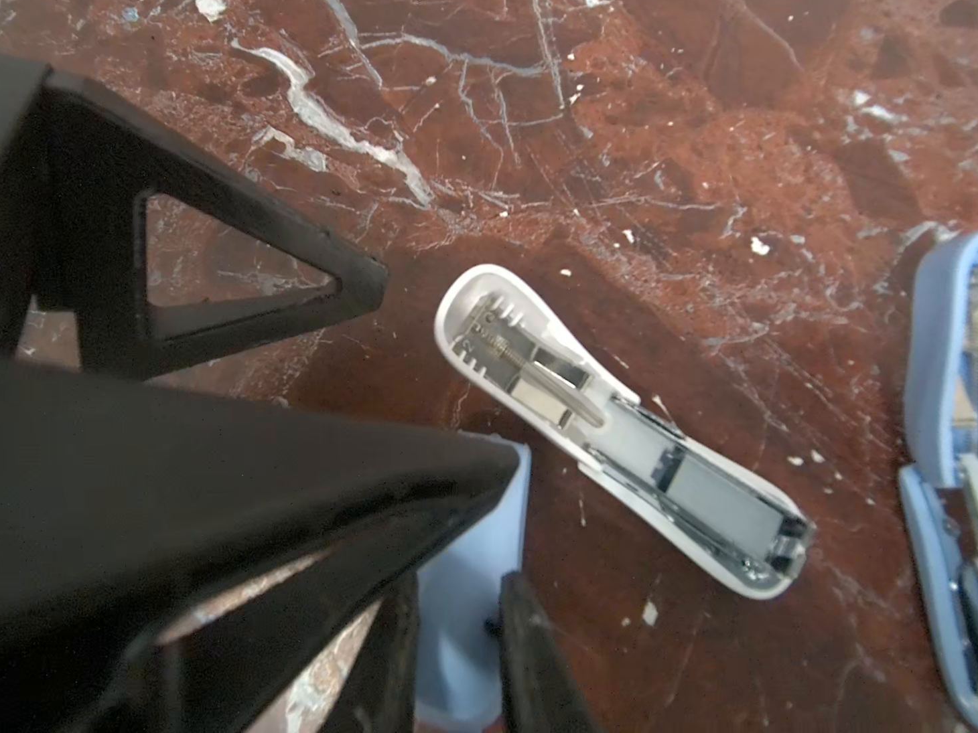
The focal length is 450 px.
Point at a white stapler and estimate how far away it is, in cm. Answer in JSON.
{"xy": [627, 437], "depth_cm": 12.3}
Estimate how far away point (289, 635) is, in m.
0.070
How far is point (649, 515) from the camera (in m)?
0.118
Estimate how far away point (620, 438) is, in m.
0.123
